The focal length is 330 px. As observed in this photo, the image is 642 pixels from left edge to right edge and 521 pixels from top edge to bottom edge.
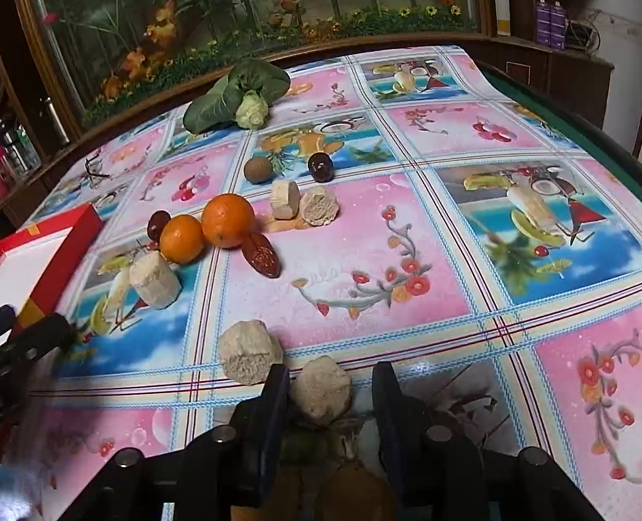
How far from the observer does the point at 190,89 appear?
99.6 centimetres

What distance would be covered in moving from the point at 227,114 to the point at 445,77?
0.923 feet

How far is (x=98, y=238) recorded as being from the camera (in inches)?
10.13

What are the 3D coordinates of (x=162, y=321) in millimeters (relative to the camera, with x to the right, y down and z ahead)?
(-88, 32, 162)

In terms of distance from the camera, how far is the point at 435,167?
0.699 ft

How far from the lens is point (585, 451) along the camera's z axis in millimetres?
73

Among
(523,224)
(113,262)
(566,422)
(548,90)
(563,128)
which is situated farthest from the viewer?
(548,90)

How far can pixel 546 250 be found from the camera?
5.65 inches

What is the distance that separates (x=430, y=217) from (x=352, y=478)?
0.462 ft

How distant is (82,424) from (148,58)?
127.7 centimetres

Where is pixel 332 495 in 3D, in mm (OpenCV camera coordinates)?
(3, 78, 88)

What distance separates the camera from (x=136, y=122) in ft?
3.424

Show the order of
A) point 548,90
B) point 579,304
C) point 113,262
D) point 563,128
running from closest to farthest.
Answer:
point 579,304 → point 113,262 → point 563,128 → point 548,90

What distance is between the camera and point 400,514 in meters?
0.079

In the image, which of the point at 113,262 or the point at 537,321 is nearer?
the point at 537,321

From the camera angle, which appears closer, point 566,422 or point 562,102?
point 566,422

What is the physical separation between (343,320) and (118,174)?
404 millimetres

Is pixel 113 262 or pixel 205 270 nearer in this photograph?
pixel 205 270

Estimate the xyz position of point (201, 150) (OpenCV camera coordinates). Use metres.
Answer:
(-0.135, -0.128, 0.338)

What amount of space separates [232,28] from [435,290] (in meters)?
1.237

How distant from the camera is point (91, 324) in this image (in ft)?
0.573

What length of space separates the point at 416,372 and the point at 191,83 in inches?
47.72

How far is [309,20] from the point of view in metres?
0.931
